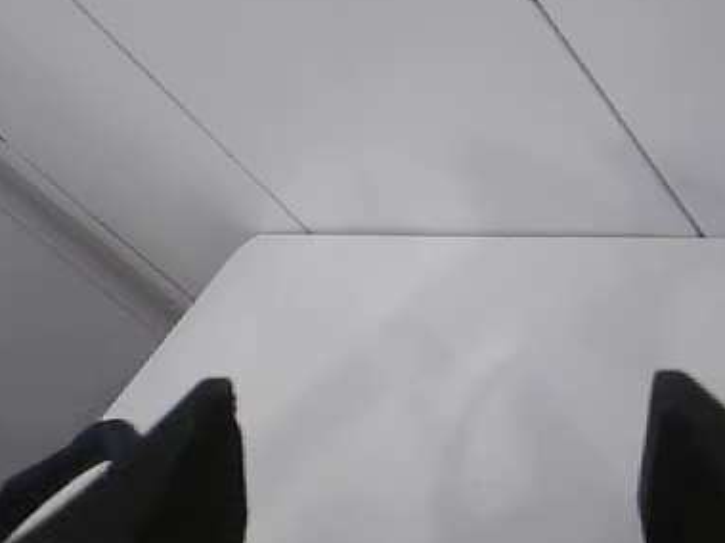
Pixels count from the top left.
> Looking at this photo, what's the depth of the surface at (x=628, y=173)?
47.9cm
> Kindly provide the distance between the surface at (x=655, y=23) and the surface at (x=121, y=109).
53.0cm
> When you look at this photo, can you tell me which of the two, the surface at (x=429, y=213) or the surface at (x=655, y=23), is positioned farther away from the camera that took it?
The surface at (x=429, y=213)
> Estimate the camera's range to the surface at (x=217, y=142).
74.1cm
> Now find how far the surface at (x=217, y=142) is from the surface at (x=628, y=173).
36.6cm
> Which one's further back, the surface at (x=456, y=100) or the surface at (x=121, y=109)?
The surface at (x=121, y=109)
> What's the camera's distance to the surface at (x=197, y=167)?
81.5cm
